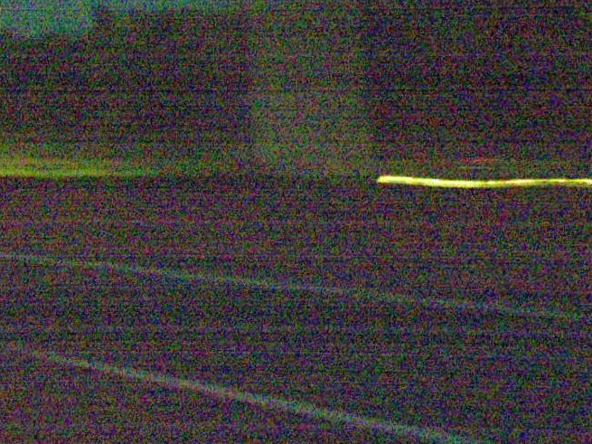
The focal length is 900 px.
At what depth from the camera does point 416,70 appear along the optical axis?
4287 cm

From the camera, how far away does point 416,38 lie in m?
42.6

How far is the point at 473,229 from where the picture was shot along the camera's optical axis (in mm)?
9830

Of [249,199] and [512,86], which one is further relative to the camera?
[512,86]

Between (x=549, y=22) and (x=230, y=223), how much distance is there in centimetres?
2633

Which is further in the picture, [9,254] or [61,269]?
[9,254]

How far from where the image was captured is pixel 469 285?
9.62 metres

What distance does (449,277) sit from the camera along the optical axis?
9831 millimetres

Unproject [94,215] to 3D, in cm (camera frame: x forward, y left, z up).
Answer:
(1282, 291, 8)

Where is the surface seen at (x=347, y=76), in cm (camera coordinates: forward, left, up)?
(3974, -215, 616)

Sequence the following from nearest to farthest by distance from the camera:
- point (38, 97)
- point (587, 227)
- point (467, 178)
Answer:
point (587, 227) → point (467, 178) → point (38, 97)

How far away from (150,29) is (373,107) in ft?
43.4

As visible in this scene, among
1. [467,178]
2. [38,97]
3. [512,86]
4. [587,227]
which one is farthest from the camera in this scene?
[38,97]

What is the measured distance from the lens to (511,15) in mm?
34866

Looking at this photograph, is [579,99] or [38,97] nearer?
[579,99]

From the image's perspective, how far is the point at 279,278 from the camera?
991cm

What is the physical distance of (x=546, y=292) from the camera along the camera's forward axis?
30.0 feet

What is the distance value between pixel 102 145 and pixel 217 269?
119 feet

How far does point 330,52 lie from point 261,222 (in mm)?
36563

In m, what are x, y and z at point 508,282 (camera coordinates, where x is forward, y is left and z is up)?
(9.53, -2.07, -0.57)

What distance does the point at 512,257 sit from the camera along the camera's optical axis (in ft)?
31.4

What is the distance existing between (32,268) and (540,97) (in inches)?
1031

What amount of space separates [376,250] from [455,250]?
871 millimetres
